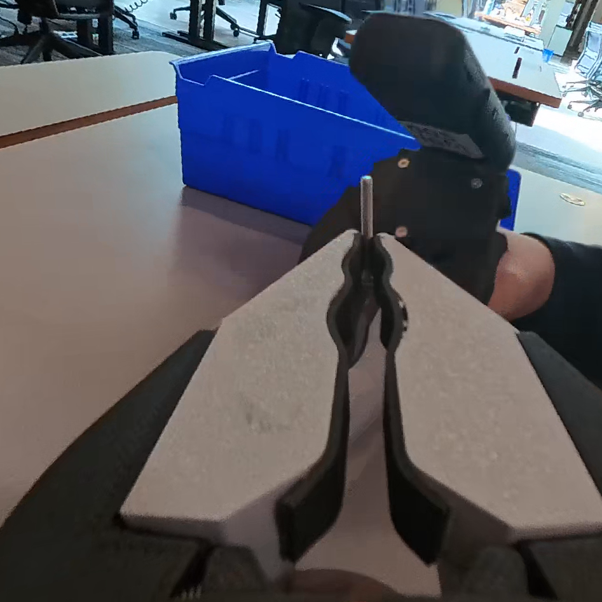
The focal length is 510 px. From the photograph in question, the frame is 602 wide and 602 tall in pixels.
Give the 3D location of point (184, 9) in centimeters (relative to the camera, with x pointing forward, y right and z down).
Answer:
(509.3, -108.2, -286.8)

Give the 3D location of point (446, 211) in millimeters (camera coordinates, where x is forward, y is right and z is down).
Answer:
(231, 70, -43)

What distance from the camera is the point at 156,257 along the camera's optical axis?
36.7 centimetres

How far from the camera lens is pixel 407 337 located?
0.093m

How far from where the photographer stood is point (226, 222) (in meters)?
0.428

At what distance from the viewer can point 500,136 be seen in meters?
0.223

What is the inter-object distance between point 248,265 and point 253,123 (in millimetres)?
116

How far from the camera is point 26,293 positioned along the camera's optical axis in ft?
1.035

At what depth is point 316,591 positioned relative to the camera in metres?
0.200

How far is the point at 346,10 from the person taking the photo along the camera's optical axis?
3143 mm

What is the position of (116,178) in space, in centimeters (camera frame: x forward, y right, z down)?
(45.2, -15.0, -10.5)

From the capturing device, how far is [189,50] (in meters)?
4.032

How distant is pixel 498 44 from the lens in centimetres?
261.0
